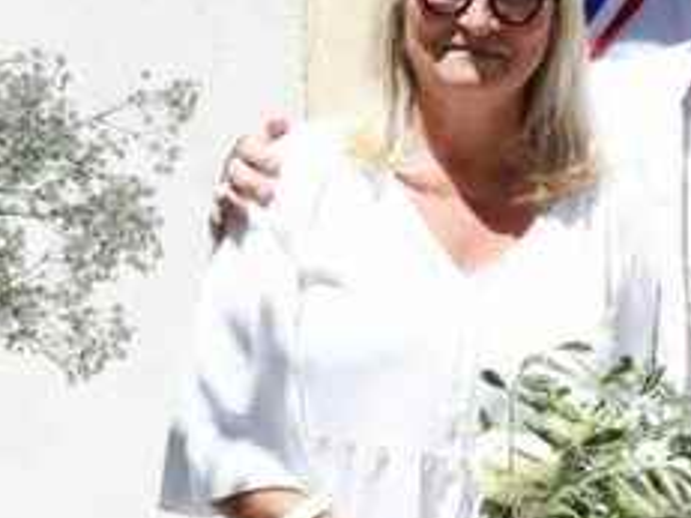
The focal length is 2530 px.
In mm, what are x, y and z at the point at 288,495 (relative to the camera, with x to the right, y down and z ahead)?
(-60, 251, 2703)

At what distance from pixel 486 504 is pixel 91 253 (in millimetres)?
756

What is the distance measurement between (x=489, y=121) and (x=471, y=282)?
0.63 ft

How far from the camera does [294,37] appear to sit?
4.97m

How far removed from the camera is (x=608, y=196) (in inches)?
110

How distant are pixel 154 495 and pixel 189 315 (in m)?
0.37

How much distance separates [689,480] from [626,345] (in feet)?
0.99

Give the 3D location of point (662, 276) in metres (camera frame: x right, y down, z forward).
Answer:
(0.36, 0.02, 2.86)

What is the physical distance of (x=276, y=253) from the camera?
2761 mm

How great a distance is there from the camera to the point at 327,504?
2.68 m

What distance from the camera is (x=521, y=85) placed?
9.11ft

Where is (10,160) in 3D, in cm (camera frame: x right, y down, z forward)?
(-40, -12, 312)

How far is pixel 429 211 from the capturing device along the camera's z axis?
276cm

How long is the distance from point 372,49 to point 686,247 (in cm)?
43

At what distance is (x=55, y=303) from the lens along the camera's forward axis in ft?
10.5

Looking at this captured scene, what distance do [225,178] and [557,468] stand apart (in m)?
0.57

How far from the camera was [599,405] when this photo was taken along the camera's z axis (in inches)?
99.5

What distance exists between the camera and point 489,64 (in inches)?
107
